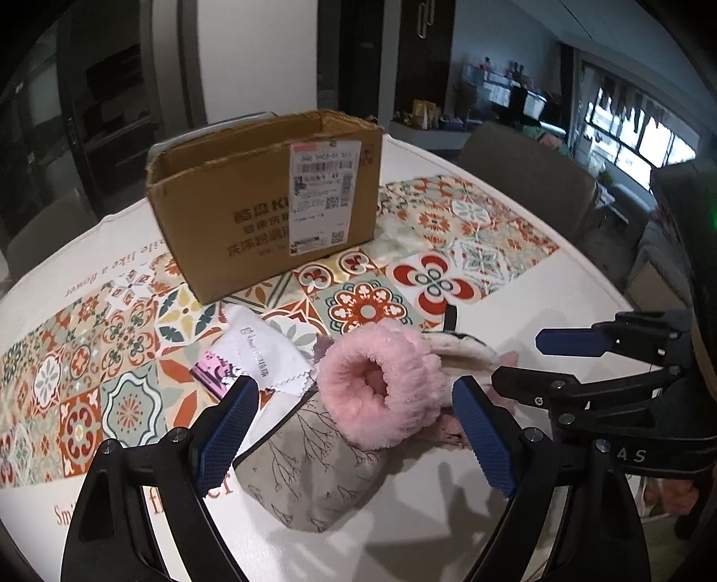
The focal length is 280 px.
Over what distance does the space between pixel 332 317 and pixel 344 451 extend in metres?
0.14

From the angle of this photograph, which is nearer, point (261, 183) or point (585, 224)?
point (261, 183)

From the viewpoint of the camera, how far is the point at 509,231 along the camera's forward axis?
1.310 ft

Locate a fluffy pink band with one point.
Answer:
(381, 384)

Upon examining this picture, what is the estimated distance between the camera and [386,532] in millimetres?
150

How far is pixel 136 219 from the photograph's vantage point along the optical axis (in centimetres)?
42.0

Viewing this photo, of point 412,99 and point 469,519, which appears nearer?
point 469,519

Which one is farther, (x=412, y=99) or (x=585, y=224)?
(x=412, y=99)

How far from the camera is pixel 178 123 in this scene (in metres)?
1.00

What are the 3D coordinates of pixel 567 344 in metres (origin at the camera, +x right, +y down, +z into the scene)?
(0.141, 0.027, 0.142)

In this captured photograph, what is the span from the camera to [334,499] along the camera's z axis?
0.14 m

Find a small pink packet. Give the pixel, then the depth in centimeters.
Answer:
[215,376], 19.8 centimeters

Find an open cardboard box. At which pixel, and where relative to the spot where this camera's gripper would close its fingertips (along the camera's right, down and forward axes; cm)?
[268,197], offset (-8.0, -13.4, 10.2)

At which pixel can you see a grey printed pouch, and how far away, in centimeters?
(313, 474), 15.6 centimeters

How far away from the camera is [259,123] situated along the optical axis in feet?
0.95

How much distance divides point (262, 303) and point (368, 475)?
0.20m

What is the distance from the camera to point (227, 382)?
0.642 ft

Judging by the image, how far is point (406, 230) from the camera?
0.38 meters

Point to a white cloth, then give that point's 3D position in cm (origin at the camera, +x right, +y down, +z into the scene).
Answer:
(260, 349), at (-7.8, 3.7, 21.6)

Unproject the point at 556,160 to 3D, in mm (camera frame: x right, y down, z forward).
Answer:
(437, -312, 417)

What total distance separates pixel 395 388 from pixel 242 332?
0.486 ft

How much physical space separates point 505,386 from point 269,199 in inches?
9.45
